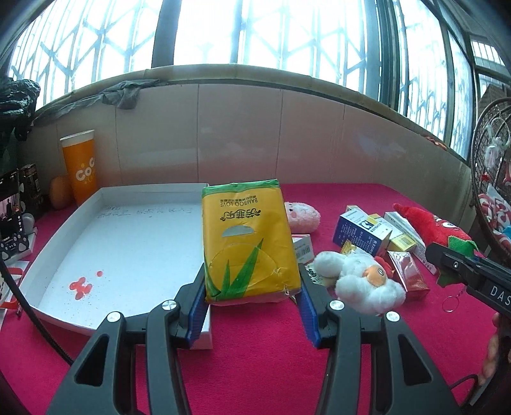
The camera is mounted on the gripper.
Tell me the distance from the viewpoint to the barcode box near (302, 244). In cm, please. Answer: 23.6 cm
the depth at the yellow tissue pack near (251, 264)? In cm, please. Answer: 10.0 cm
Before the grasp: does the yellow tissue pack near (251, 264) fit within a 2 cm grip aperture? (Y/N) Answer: N
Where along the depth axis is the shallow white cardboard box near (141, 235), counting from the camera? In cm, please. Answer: 27.6 cm
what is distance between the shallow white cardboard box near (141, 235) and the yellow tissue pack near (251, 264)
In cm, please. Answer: 24.9 cm
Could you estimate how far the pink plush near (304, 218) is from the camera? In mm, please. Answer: 296 mm
